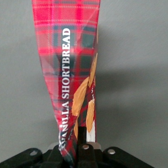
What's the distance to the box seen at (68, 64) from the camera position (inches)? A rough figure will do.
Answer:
3
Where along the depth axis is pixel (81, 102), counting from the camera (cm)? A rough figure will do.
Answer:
9
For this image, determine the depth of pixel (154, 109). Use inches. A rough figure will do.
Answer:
9
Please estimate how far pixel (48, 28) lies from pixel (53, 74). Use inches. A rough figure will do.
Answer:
1
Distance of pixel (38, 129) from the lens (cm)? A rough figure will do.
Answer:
25
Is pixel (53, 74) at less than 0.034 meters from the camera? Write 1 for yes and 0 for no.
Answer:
0
